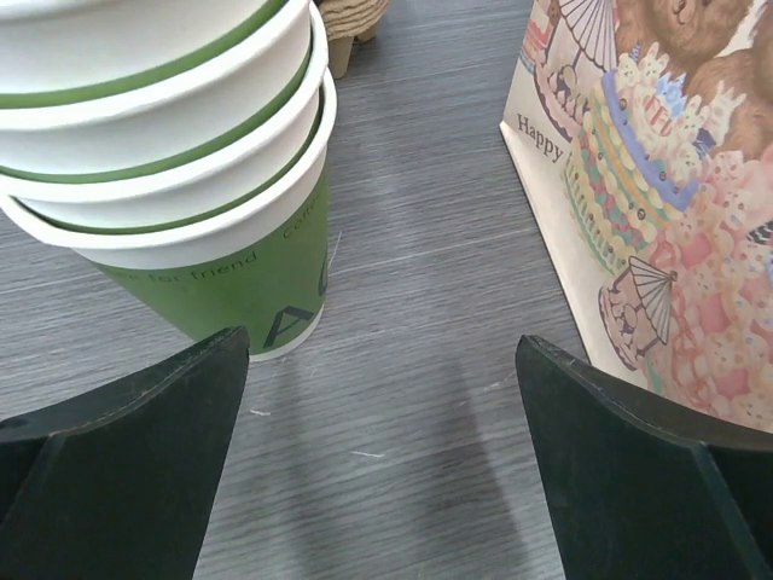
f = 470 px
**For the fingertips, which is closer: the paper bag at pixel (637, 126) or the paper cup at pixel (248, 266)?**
The paper cup.

